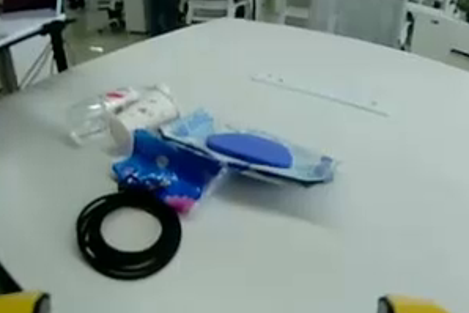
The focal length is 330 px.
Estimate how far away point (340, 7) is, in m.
1.294
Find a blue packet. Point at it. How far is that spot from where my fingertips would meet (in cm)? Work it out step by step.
Where the fingertips would meet: at (234, 290), depth ≈ 12.8 cm
Blue packet: at (164, 167), depth ≈ 39.9 cm
Ahead = object depth − fingertip depth = 39.9 − 12.8 = 27.1 cm
Right of the fingertips ≈ -6.3 cm
Down from the fingertips ≈ -4.1 cm
Straight-line distance = √(ahead² + right² + down²) = √(27.1² + (-6.3)² + (-4.1)²) = 28.1 cm
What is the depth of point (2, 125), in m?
0.544
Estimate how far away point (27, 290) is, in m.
0.258
